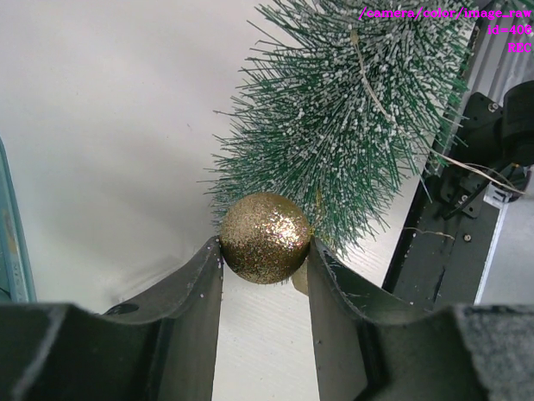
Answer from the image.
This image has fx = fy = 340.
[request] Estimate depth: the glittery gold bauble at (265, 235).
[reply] The glittery gold bauble at (265, 235) is at a depth of 127 mm.
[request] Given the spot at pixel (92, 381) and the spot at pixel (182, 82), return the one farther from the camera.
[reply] Between the spot at pixel (92, 381) and the spot at pixel (182, 82), the object deeper in the scene is the spot at pixel (182, 82).
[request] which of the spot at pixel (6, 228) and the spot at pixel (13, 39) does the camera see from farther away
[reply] Given the spot at pixel (6, 228) and the spot at pixel (13, 39), the farther one from the lens is the spot at pixel (13, 39).
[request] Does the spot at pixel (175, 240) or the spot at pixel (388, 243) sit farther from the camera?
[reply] Between the spot at pixel (175, 240) and the spot at pixel (388, 243), the one lying at greater depth is the spot at pixel (388, 243).
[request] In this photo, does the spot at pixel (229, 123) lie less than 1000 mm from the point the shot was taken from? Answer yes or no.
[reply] Yes
